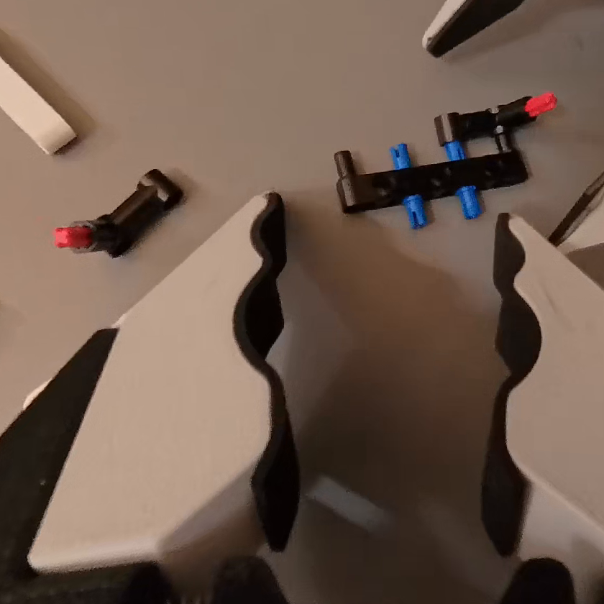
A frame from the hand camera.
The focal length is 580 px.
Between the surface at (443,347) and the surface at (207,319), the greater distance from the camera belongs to the surface at (443,347).
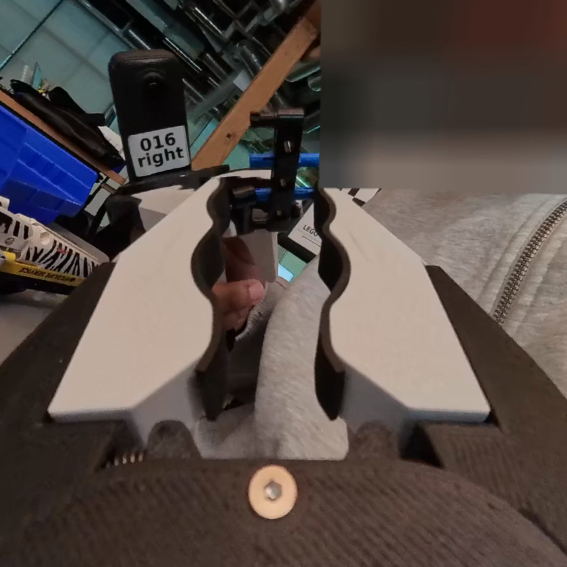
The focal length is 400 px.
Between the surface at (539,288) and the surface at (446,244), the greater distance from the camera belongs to the surface at (446,244).
